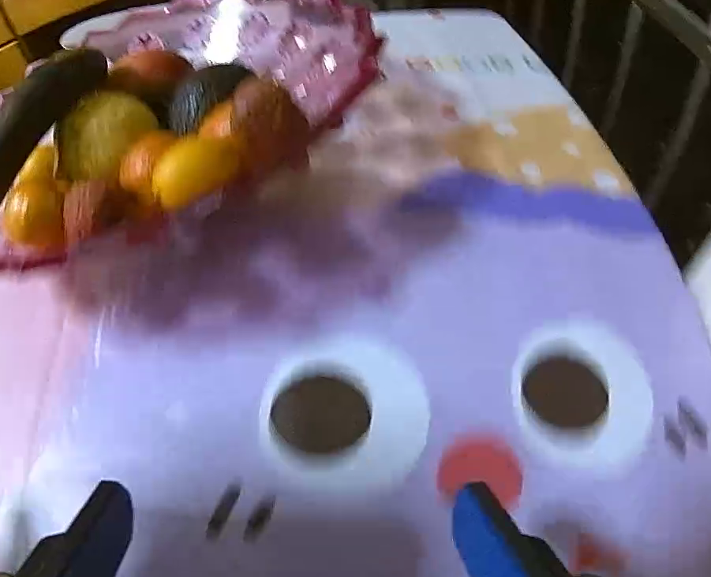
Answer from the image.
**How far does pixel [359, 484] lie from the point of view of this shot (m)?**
About 0.168m

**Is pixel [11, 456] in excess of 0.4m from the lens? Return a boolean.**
False

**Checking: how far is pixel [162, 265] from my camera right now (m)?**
About 0.238m

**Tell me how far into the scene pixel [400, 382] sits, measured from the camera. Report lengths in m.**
About 0.191m

